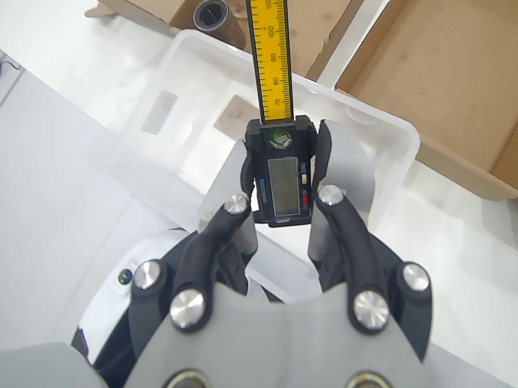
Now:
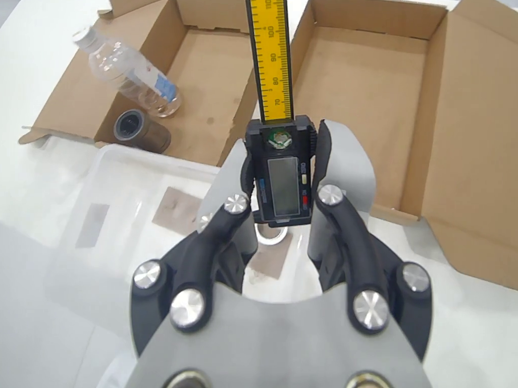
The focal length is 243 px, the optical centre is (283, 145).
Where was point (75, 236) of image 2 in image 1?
[143, 119]
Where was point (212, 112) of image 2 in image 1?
[297, 24]
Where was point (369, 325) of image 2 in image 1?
on the gripper
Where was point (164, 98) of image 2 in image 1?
out of view
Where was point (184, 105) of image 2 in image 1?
hidden
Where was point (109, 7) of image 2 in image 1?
out of view
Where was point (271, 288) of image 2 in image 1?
hidden
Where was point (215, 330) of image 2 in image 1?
on the gripper
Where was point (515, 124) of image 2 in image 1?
out of view
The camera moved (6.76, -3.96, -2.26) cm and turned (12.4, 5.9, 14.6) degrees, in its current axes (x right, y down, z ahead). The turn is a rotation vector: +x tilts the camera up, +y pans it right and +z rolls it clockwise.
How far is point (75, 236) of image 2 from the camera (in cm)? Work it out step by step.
In image 1: (143, 119)
Lens distortion: too large to triangulate
Estimated depth ≈ 29.0 cm
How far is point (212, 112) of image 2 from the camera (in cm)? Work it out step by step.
In image 1: (297, 24)
Lens distortion: small
Corrected for the turn = (297, 24) rotated by (-12.4, -5.9, -14.6) degrees = (250, 87)
Disparity in x = 250 − 212 = 38 px
Pixels from centre = 250 − 283 = -33 px
Depth = (focal length × move right − pixels from centre × move ahead) ÷ disparity = (243 × 6.76 − (-33) × (-2.26)) ÷ 38 = (1642.68 − 74.58) ÷ 38 = 1568.1 ÷ 38 = 41.3 cm
